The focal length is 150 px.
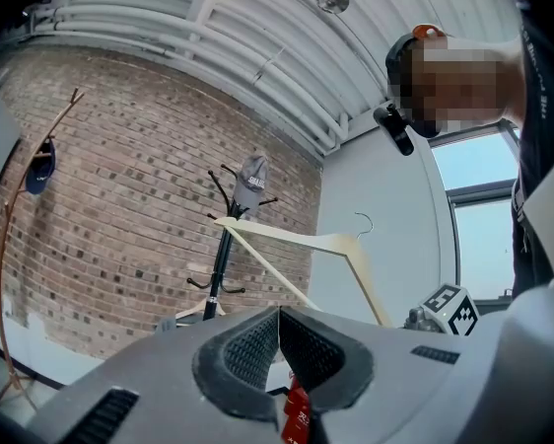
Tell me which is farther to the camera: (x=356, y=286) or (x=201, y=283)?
(x=356, y=286)

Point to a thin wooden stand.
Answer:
[0,250]

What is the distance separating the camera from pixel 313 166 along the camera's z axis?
170.9 cm

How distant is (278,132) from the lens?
1446 millimetres

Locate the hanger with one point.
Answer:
[307,243]

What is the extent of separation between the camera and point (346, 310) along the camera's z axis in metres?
1.03

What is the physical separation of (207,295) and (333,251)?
0.90 metres

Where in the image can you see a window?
(474, 218)

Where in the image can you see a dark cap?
(40,169)

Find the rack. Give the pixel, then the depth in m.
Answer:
[220,258], 0.654 m

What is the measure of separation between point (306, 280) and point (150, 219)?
1336 millimetres

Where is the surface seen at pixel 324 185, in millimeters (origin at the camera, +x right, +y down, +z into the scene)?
(555, -425, 1678)

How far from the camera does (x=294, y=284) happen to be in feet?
4.14

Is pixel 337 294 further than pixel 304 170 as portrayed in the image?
No

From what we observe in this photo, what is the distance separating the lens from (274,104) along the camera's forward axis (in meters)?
1.22

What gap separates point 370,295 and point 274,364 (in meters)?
1.38

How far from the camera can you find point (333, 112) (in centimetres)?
148.0

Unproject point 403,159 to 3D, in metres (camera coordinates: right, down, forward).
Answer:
(1.092, -0.565, 1.021)

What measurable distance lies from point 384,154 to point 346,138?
41.3cm

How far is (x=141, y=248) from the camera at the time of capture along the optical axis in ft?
2.17

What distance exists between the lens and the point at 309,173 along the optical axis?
64.03 inches

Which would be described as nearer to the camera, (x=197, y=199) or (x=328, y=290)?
(x=197, y=199)
